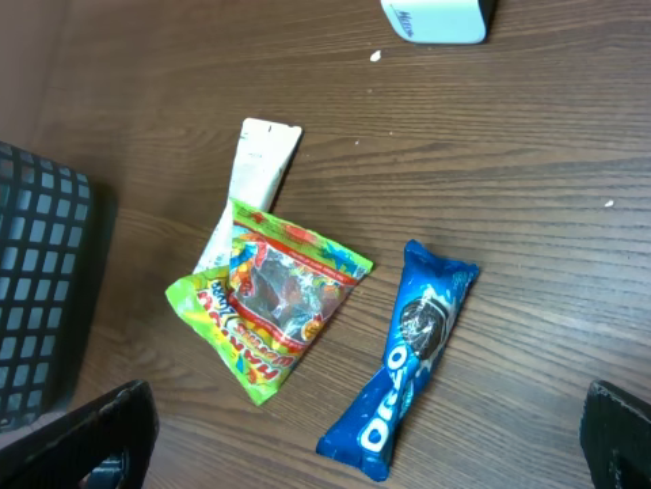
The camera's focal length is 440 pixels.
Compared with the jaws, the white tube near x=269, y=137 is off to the left.
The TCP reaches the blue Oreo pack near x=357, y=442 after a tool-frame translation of 0.8 cm left, 20.2 cm down and 16.6 cm forward.
